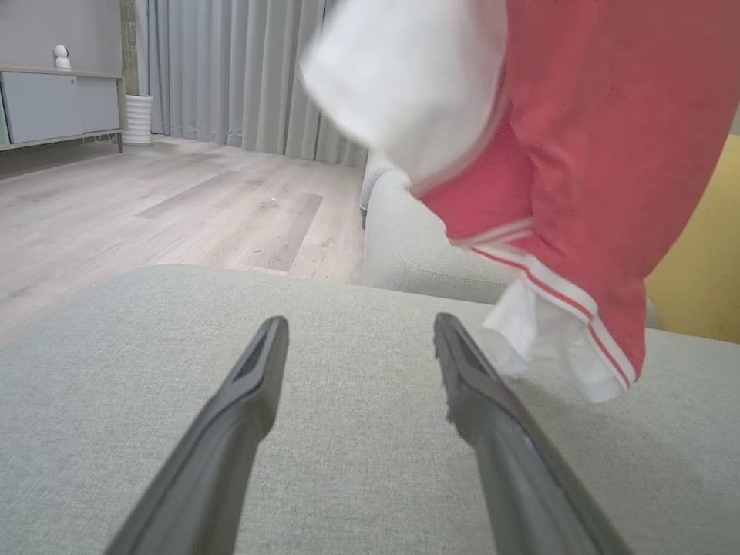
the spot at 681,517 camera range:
24.0cm
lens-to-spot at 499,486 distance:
6.4cm
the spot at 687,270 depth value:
74.7cm
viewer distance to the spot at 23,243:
118.6cm
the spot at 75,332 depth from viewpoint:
32.7cm
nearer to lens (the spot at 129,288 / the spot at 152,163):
the spot at 129,288
